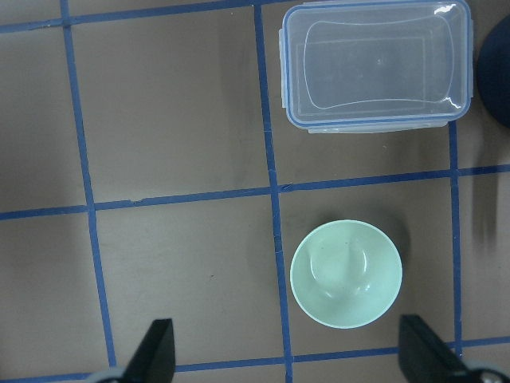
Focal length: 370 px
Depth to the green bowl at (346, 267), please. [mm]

499 millimetres

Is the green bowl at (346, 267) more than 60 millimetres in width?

yep

